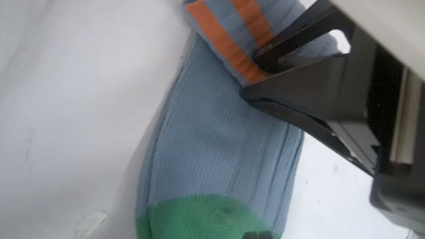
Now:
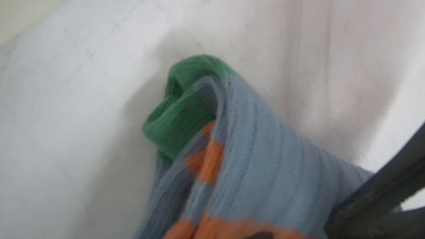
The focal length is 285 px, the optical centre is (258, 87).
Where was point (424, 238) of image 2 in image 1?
moved
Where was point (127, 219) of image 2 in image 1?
out of view
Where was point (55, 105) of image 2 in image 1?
out of view
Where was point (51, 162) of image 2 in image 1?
out of view
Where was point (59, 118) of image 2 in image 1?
out of view
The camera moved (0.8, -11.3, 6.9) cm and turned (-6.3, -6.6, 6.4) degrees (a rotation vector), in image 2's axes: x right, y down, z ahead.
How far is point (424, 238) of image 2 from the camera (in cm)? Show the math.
Same point in image 1: it moved, so can't triangulate
Depth ≈ 6.9 cm
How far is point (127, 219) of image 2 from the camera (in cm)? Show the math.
Same point in image 1: out of view, so can't triangulate
Depth ≈ 9.5 cm
